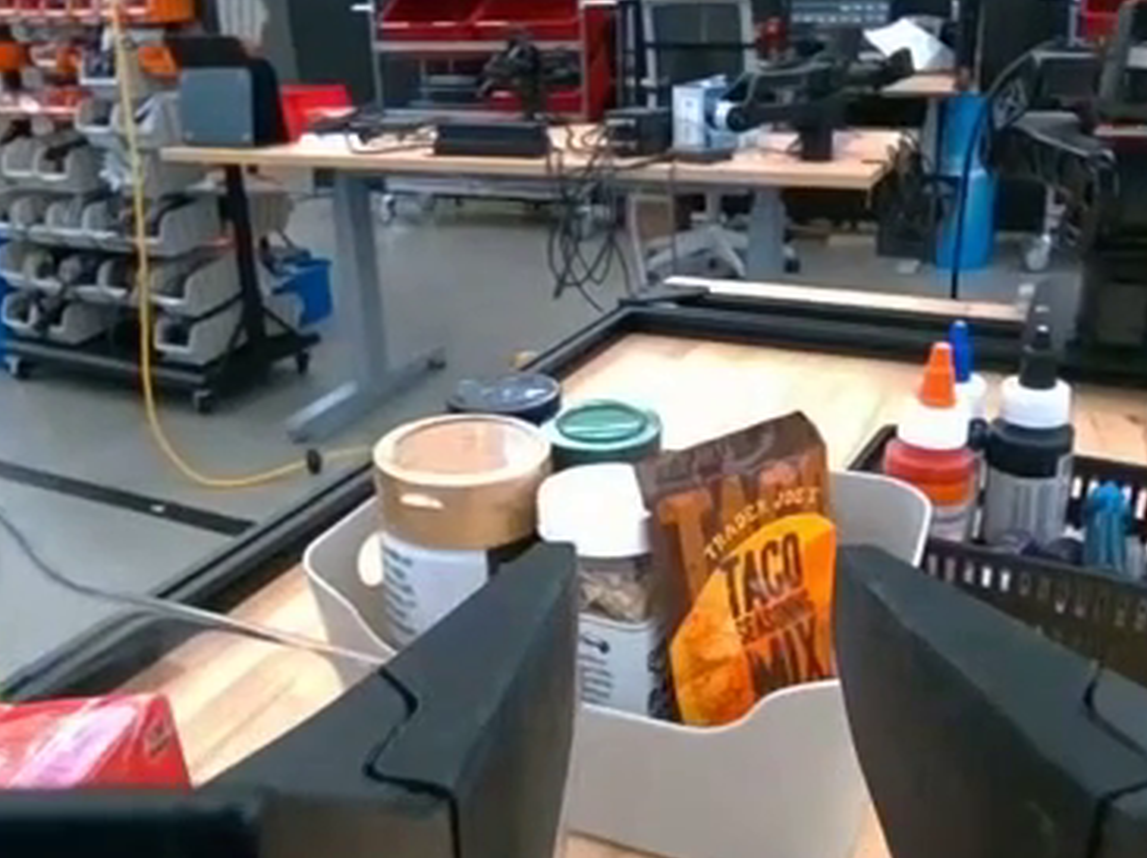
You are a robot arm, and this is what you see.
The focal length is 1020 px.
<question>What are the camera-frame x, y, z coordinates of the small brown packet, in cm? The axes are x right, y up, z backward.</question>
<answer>(3.7, -2.6, -31.1)</answer>
